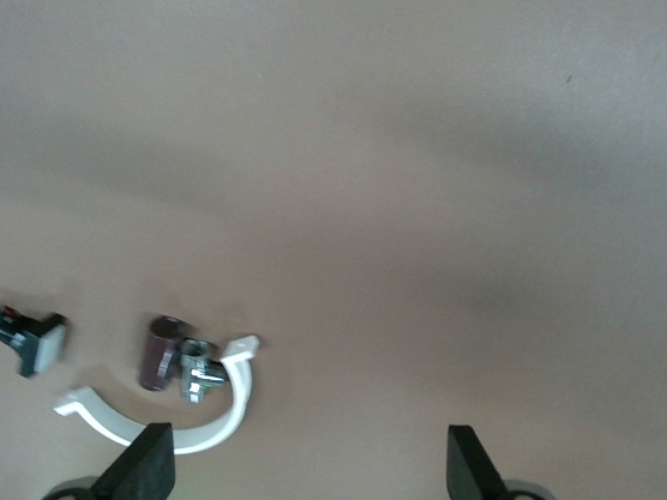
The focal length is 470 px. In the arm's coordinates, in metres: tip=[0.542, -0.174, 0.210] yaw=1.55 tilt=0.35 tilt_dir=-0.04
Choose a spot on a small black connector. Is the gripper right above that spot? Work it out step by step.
Small black connector: pixel (23, 335)
Spot straight below the gripper: (327, 236)
Gap right in the image ≈ -0.253 m
Gap up in the image ≈ -0.077 m
Image right, in the arm's axes = (cos(yaw), sin(yaw)) = (cos(1.55), sin(1.55)) = (0.021, 1.000)
Image up, in the arm's axes = (-sin(yaw), cos(yaw)) = (-1.000, 0.021)
Move = gap right * image right + gap up * image up = -0.253 * (0.021, 1.000) + (-0.077) * (-1.000, 0.021) = (0.072, -0.255) m
Goal = tip + move = (0.542, -0.174) + (0.072, -0.255) = (0.614, -0.429) m
Distance to move = sqrt(0.072^2 + (-0.255)^2) = 0.265 m
Lined up (within 0.02 m)? 0.265 >= 0.02, so no
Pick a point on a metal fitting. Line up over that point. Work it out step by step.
Metal fitting: pixel (194, 373)
Spot straight below the gripper: (327, 236)
Gap right in the image ≈ -0.117 m
Gap up in the image ≈ -0.118 m
Image right, in the arm's axes = (cos(yaw), sin(yaw)) = (cos(1.55), sin(1.55)) = (0.021, 1.000)
Image up, in the arm's axes = (-sin(yaw), cos(yaw)) = (-1.000, 0.021)
Move = gap right * image right + gap up * image up = -0.117 * (0.021, 1.000) + (-0.118) * (-1.000, 0.021) = (0.116, -0.119) m
Goal = tip + move = (0.542, -0.174) + (0.116, -0.119) = (0.658, -0.293) m
Distance to move = sqrt(0.116^2 + (-0.119)^2) = 0.166 m
Lined up before the move (within 0.02 m)? 0.166 >= 0.02, so no
